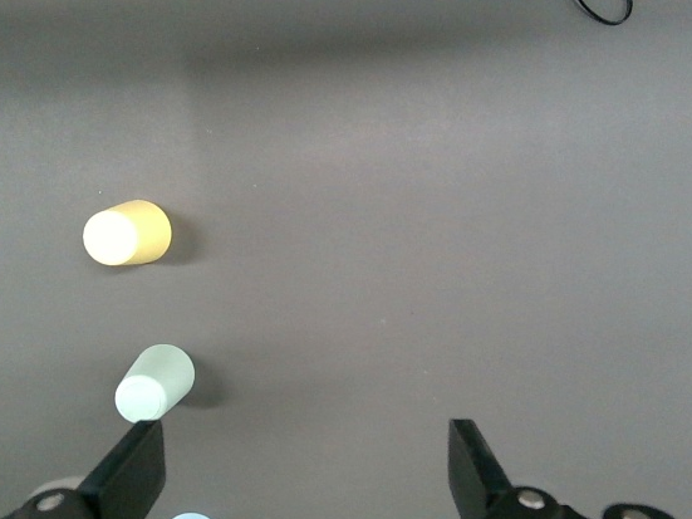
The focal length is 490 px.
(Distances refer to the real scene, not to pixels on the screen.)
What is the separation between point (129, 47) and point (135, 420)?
1.363 ft

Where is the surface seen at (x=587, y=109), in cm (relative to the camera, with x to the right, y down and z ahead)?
(28.6, -17.7, 58.5)

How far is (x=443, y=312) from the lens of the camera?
60.7 centimetres

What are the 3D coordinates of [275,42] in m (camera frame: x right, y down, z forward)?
(-0.081, -0.248, 0.554)

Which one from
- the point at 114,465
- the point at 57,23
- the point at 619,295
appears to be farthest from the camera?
the point at 619,295

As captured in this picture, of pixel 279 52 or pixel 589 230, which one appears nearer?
pixel 279 52

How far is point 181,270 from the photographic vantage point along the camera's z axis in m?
0.581

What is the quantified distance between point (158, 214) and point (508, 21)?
462 mm

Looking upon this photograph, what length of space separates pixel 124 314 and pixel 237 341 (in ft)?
0.465

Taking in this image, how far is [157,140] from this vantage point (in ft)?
1.835

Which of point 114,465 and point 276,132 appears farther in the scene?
point 276,132

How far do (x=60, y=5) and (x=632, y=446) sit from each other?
2.908ft

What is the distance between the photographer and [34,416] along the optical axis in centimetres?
59.2

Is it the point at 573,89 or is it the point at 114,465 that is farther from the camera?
the point at 573,89

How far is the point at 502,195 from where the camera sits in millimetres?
592

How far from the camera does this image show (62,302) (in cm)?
57.7

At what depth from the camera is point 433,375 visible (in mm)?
617

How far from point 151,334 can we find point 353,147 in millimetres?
335

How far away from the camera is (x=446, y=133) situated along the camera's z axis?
22.79 inches

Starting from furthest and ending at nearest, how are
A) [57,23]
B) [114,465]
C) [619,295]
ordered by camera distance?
[619,295] > [57,23] > [114,465]

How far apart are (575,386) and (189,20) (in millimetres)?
648

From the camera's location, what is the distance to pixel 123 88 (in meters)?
0.550

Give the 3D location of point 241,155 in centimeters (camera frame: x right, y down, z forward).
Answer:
(-12.3, -12.2, 56.8)
